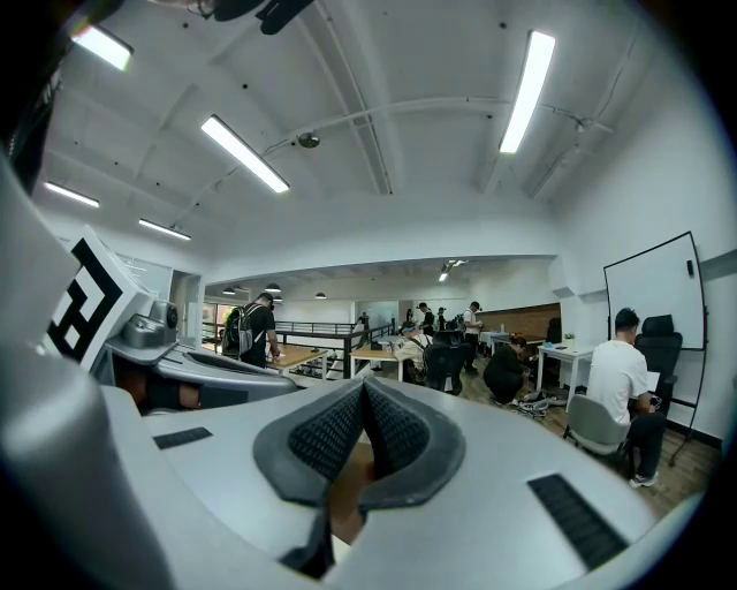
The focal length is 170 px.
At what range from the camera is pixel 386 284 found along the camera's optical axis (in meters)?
5.008

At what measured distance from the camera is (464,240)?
2.314m

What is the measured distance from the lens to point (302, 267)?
2.956m

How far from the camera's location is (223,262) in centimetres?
360.1

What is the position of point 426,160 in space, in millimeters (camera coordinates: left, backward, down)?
(-872, -2096, -1891)

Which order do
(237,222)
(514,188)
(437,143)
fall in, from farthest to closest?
(237,222) > (514,188) > (437,143)

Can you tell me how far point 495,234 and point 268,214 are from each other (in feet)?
14.158

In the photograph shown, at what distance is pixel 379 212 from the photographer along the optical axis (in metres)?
2.726

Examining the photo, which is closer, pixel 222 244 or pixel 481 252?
pixel 481 252

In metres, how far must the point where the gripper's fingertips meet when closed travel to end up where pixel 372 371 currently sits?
3.611

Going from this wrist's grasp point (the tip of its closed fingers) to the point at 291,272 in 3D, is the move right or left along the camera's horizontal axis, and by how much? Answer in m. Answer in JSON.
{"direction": "left", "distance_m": 1.382}

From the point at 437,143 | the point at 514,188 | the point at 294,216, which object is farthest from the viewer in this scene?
the point at 294,216

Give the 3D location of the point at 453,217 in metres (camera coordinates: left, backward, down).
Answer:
(-1.342, -2.406, -1.143)

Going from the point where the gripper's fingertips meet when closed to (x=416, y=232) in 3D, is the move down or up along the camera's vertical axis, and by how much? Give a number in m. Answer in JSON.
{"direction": "up", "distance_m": 0.955}

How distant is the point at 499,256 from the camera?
216.9 centimetres

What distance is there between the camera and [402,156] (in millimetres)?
2060

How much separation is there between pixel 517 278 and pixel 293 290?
6.377 m

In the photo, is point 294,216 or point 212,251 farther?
point 212,251

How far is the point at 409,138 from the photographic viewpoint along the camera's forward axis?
1763 mm

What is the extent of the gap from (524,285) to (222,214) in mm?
7217

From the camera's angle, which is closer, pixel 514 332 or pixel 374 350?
pixel 374 350

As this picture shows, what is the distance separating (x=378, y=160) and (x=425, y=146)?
2.212 feet

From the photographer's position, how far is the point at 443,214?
2449 mm

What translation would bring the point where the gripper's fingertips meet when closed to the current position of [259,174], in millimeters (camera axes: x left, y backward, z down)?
(1175, -1418, -1340)

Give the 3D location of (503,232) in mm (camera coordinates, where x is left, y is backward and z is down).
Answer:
(-2082, -2153, -891)

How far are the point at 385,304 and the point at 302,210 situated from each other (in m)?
3.289

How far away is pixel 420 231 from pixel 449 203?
693mm
